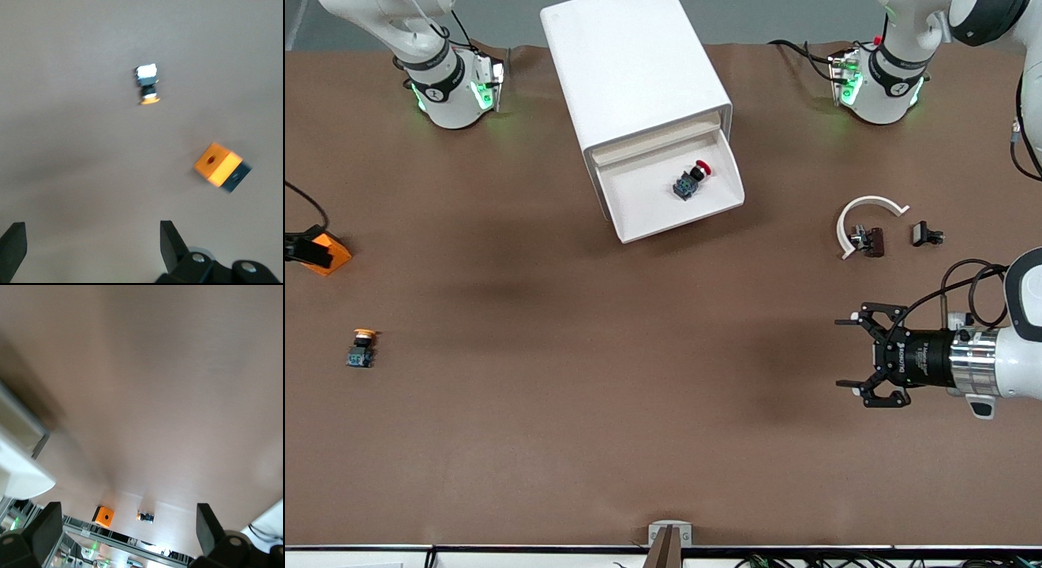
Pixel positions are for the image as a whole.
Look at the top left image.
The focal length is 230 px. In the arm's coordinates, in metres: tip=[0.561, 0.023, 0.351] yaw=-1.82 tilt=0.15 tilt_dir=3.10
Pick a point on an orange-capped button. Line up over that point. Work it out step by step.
Orange-capped button: pixel (147, 85)
Spot straight below the gripper: (96, 128)
Gap right in the image ~ 0.107 m
Gap up in the image ~ 0.091 m
Image right, in the arm's axes = (cos(yaw), sin(yaw)) = (cos(-1.82), sin(-1.82)) = (-0.247, -0.969)
Image up, in the arm's axes = (-sin(yaw), cos(yaw)) = (0.969, -0.247)
Move = gap right * image right + gap up * image up = 0.107 * (-0.247, -0.969) + 0.091 * (0.969, -0.247) = (0.062, -0.126) m
Target = tip + move = (0.561, 0.023) + (0.062, -0.126) = (0.623, -0.103) m
Distance to move = sqrt(0.062**2 + (-0.126)**2) = 0.140 m
Already lined up (within 0.02 m)? 0.140 >= 0.02, so no
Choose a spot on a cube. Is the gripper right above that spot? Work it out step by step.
Cube: pixel (218, 165)
Spot straight below the gripper: (96, 128)
Gap right in the image ~ 0.251 m
Gap up in the image ~ -0.071 m
Image right, in the arm's axes = (cos(yaw), sin(yaw)) = (cos(-1.82), sin(-1.82)) = (-0.247, -0.969)
Image up, in the arm's axes = (-sin(yaw), cos(yaw)) = (0.969, -0.247)
Move = gap right * image right + gap up * image up = 0.251 * (-0.247, -0.969) + (-0.071) * (0.969, -0.247) = (-0.131, -0.226) m
Target = tip + move = (0.561, 0.023) + (-0.131, -0.226) = (0.430, -0.203) m
Distance to move = sqrt((-0.131)**2 + (-0.226)**2) = 0.261 m
Lined up (within 0.02 m)? 0.261 >= 0.02, so no
